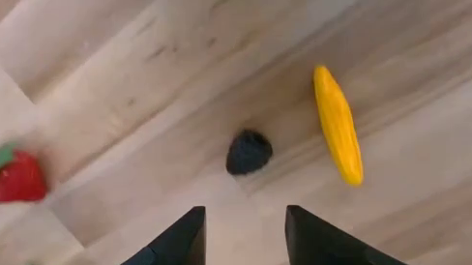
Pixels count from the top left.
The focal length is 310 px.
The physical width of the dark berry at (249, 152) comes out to 2.1 cm.
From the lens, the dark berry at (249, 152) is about 16.4 cm away.
